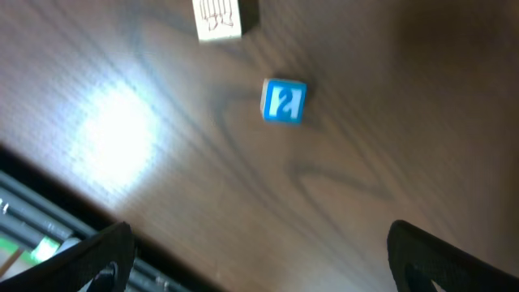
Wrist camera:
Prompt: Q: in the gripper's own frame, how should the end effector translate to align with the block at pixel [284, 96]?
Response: Adjust 20 millimeters right and 22 millimeters up.

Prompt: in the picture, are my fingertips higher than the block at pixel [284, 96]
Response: No.

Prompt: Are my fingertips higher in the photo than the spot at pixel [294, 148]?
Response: No.

